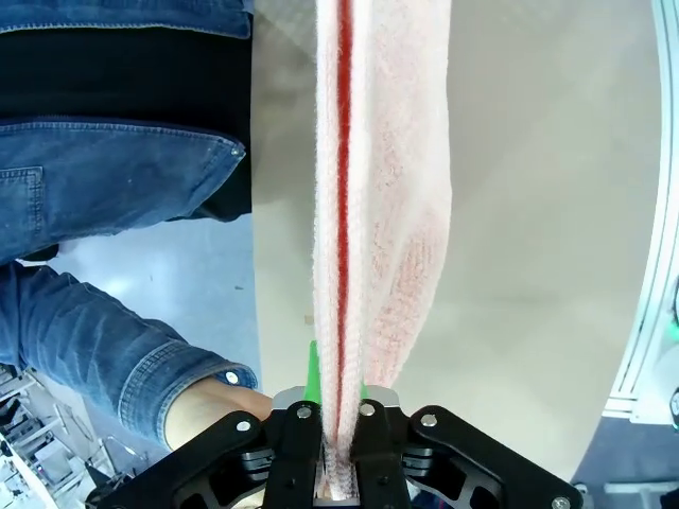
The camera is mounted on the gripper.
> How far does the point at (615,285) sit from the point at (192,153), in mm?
Approx. 589 millimeters
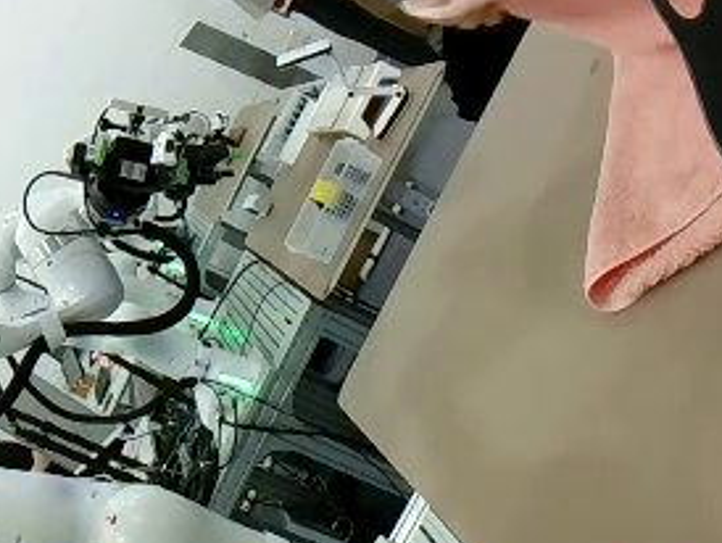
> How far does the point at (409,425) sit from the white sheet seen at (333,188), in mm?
Approx. 1197 millimeters
